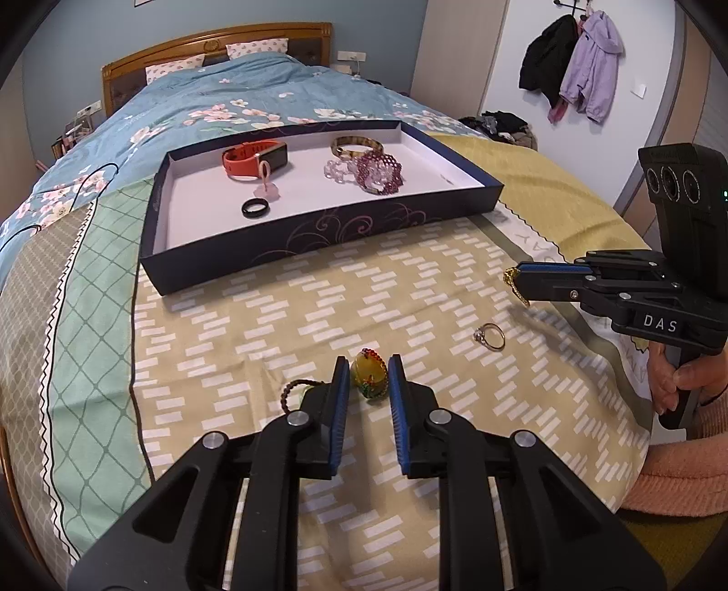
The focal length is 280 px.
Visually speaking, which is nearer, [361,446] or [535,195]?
[361,446]

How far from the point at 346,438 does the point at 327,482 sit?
0.022 metres

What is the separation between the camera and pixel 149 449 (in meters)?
0.086

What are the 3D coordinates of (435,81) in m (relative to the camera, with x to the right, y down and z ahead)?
(0.593, -1.843, 1.877)

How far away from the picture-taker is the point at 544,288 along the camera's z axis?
0.469ft

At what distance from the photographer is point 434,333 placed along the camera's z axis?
15.5cm

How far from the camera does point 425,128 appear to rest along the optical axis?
72.0 centimetres

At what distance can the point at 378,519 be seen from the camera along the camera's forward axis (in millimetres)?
88

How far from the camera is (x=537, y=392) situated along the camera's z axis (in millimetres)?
135

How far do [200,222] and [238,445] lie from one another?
0.184 metres

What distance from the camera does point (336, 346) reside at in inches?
5.59

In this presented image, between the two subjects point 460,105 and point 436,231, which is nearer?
point 436,231

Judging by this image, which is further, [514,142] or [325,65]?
[325,65]

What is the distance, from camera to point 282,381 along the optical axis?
0.410ft

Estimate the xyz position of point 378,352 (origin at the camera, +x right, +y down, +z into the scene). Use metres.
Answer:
(0.006, 0.031, 0.143)

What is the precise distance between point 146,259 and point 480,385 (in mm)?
197

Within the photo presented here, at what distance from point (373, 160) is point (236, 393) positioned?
0.241 m
